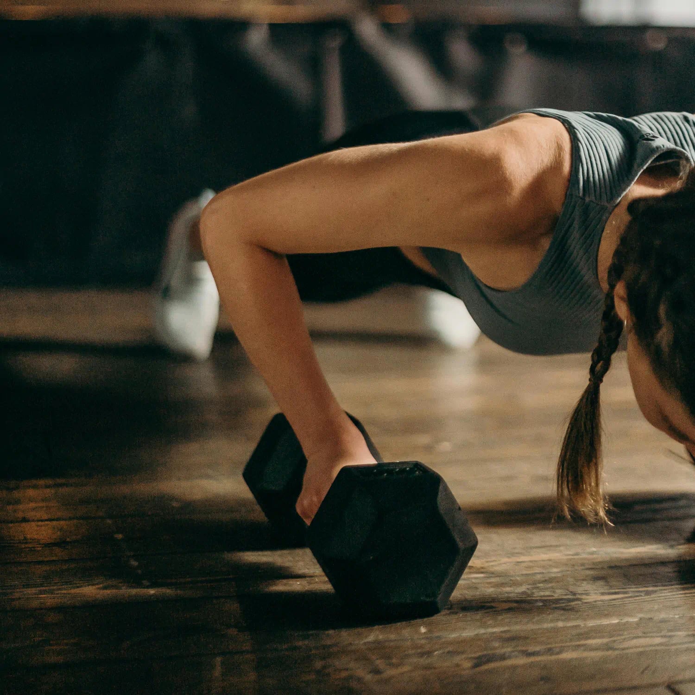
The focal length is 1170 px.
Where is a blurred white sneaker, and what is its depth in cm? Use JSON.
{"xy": [186, 290], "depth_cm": 166.4}
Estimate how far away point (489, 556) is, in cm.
104.7
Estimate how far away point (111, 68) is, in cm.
220.5
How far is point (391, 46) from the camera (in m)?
2.321
